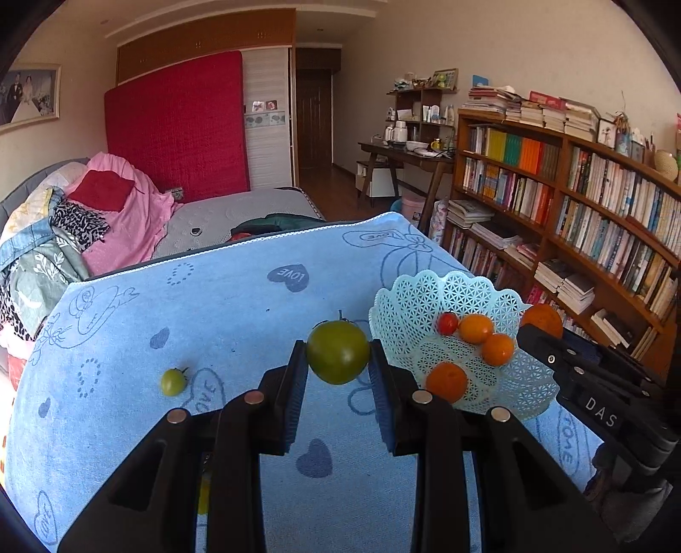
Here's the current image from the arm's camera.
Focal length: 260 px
[request] To line the red tomato seen at 447,321 up vertically with the green tomato seen at 336,344 in the picture, must the red tomato seen at 447,321 slide to the right?
A) no
B) yes
[reply] A
[request] If the aim is to nudge the green tomato seen at 336,344 so it ends up further from the orange seen at 447,381, should the gripper contact the green tomato seen at 336,344 on its left or right side from the camera's perspective?
A) right
B) left
[reply] A
[request] A time-of-flight sensor at the camera times light round trips. Which gives the shorter round trip: the green tomato seen at 336,344 or the red tomato seen at 447,321?
A) the green tomato
B) the red tomato
[reply] A
